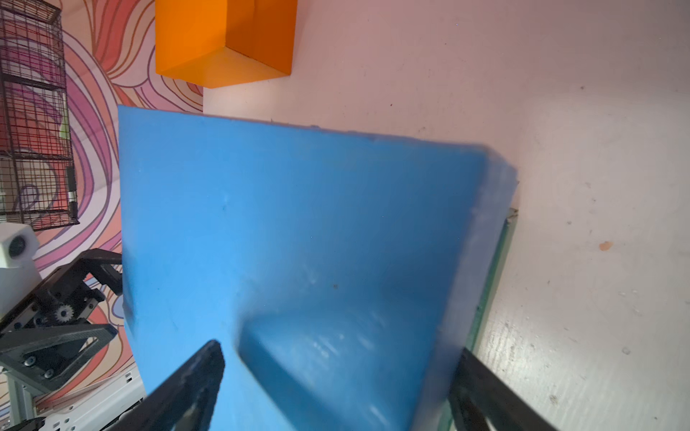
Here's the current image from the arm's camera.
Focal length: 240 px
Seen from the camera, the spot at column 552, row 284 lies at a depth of 0.214 metres.
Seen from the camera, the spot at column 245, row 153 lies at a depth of 0.086 metres.
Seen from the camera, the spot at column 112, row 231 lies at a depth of 0.623 metres.
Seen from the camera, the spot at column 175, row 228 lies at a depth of 0.137 metres.
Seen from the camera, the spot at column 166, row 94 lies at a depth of 0.647 metres.
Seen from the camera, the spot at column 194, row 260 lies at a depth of 0.122 metres.
